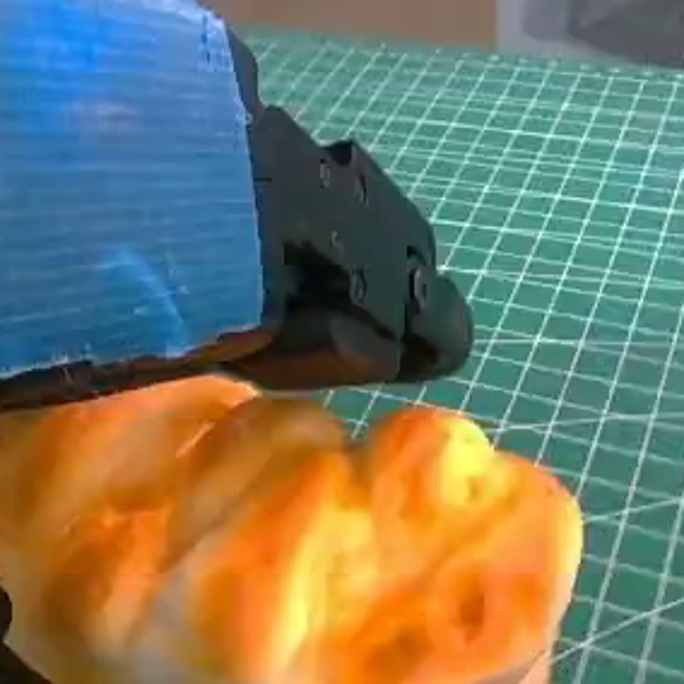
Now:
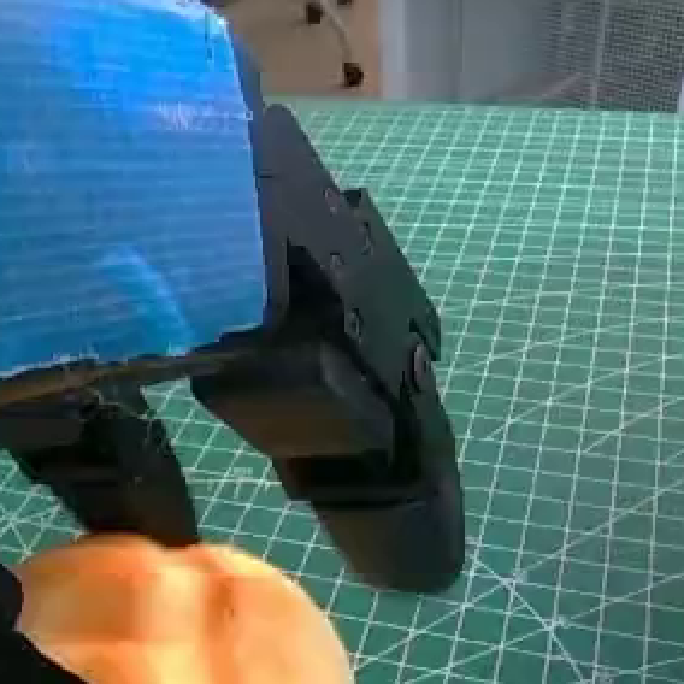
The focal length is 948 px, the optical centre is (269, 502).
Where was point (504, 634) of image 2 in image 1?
out of view
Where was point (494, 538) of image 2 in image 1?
out of view
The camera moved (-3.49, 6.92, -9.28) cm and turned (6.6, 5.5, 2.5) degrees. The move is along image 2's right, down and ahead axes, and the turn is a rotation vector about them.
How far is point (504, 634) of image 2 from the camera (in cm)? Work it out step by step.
In image 1: out of view, so can't triangulate
Depth ≈ 20.1 cm
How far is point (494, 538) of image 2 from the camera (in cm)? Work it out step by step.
In image 1: out of view, so can't triangulate
Depth ≈ 22.2 cm
